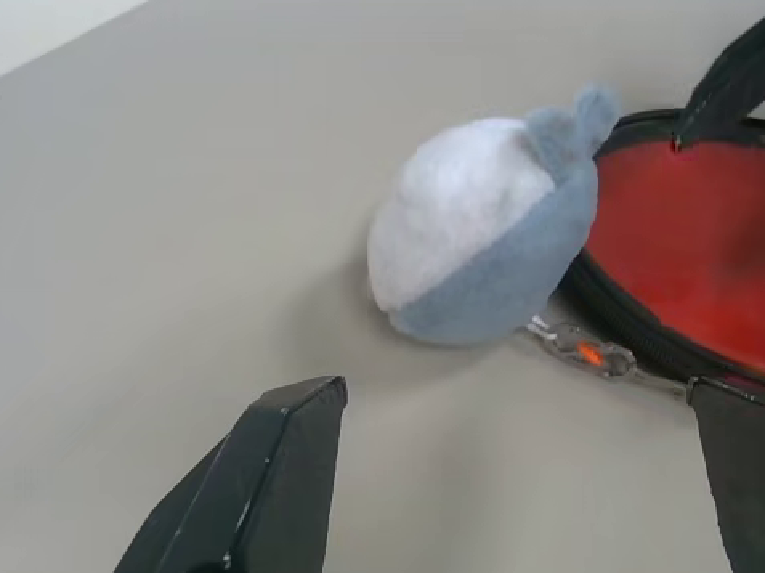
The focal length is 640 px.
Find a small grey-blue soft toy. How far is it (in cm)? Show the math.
Location: (485, 220)
Edge pixels: (415, 337), (550, 109)
Size in pixels = sqrt((550 - 415)^2 + (337 - 109)^2) = 265 px
Physical size: about 8.1 cm
Depth = focal length * physical size / size in pixels = 640 * 8.1 / 265 = 19.6 cm
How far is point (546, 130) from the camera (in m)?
0.183
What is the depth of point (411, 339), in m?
0.222
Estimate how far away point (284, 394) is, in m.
0.088
